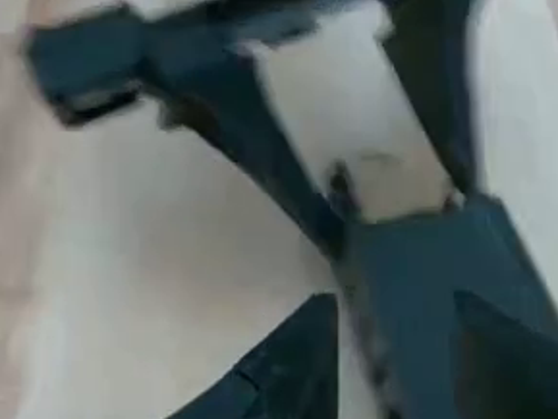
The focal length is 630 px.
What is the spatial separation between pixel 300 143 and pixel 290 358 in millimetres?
201

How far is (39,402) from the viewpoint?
217 mm

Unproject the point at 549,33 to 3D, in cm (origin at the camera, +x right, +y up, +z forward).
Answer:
(13.7, 8.9, 30.4)

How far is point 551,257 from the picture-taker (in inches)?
9.38

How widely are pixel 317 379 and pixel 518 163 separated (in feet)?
0.719

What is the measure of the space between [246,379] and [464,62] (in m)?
0.169

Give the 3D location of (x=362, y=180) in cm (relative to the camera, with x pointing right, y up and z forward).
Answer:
(3.5, 1.2, 26.1)

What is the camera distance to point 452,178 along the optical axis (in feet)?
0.711

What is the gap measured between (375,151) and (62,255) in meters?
0.133

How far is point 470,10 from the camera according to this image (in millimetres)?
210

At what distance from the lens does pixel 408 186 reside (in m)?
0.258

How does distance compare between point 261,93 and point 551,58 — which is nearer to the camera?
point 261,93

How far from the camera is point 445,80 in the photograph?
21.1 cm

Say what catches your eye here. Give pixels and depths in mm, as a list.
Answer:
- dark bar (418,267): 192 mm

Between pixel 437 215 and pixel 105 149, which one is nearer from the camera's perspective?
pixel 437 215

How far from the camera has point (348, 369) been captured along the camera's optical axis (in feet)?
0.712

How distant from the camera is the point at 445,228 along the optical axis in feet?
0.652

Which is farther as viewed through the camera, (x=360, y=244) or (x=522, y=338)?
(x=360, y=244)
